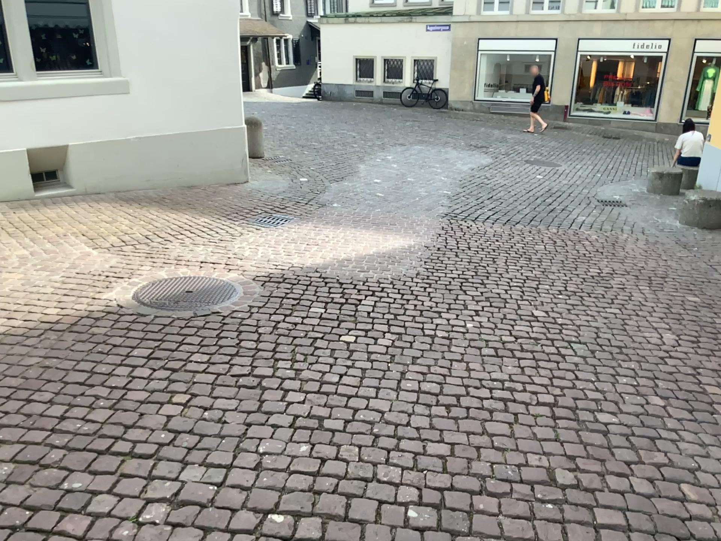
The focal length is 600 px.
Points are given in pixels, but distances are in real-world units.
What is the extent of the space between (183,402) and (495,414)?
1.48 m

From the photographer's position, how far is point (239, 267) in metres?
4.97

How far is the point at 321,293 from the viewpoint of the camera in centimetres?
446

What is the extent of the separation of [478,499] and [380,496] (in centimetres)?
37

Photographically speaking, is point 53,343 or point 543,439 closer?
point 543,439

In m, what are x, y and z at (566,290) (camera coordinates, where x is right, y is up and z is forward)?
(1.71, -0.16, 4.84)

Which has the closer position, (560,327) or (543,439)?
(543,439)

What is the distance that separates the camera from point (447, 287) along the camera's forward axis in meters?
4.75

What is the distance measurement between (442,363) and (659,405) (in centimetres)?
111

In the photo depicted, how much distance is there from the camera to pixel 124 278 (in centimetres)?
453

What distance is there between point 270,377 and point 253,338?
53 cm

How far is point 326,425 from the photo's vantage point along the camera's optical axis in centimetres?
268

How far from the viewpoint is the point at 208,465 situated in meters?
2.36

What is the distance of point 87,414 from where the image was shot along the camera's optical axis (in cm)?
268

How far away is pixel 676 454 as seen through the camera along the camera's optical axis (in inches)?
102

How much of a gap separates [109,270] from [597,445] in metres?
3.73

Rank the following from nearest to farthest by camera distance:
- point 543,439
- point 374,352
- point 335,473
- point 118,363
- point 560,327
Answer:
point 335,473
point 543,439
point 118,363
point 374,352
point 560,327

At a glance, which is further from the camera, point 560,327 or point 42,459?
point 560,327

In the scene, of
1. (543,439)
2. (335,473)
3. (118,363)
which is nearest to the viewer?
(335,473)

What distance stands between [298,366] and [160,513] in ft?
4.17

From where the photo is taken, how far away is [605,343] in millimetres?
3789

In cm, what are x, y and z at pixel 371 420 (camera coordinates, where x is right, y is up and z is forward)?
(8, -68, 274)

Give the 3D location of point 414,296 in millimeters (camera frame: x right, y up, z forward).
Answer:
(450, -189, 4516)
